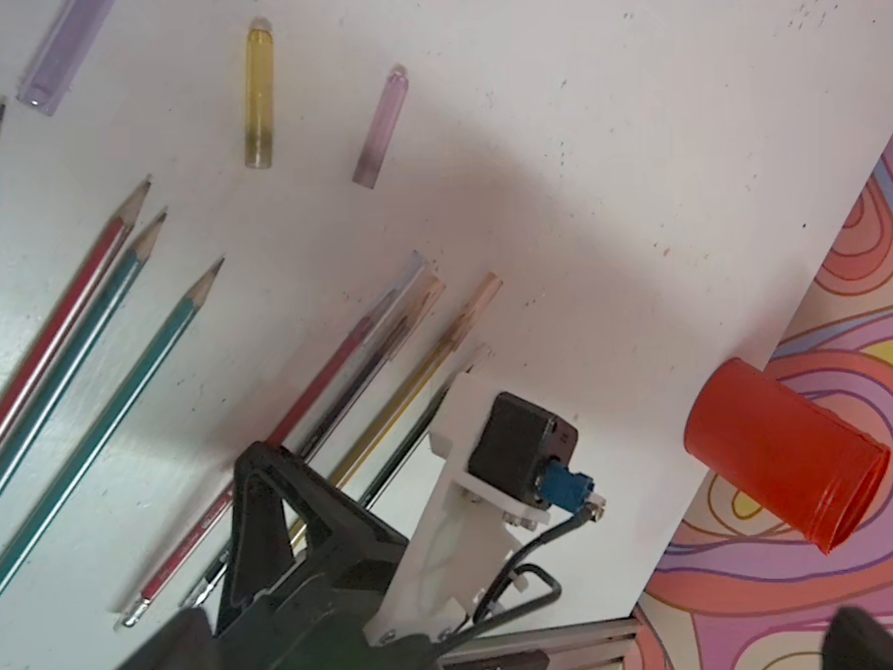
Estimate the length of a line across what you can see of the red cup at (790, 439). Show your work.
Real size ≈ 9.6 cm
Opposite edges: (755, 497), (814, 403)
Size in pixels = √((814 - 755)² + (497 - 403)²) = 111 px
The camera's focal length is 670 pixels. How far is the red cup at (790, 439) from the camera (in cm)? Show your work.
Distance = focal length · real size / size in pixels = 670 · 9.6 / 111 = 57.9 cm
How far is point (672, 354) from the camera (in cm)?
57.6
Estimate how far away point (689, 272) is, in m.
0.54
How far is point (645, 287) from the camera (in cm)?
50.4
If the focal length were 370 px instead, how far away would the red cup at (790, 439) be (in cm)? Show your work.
Distance = focal length · real size / size in pixels = 370 · 9.6 / 111 = 32.0 cm
